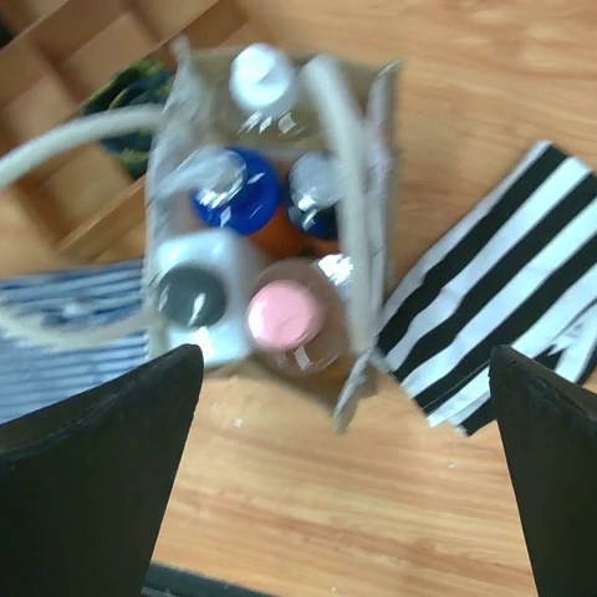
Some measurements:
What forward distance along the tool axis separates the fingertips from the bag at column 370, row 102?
Around 7.6 in
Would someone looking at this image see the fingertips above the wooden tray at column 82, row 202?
No
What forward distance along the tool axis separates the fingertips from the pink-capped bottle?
Around 2.2 in
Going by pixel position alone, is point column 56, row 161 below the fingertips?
No
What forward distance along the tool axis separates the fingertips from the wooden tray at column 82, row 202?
Around 10.8 in
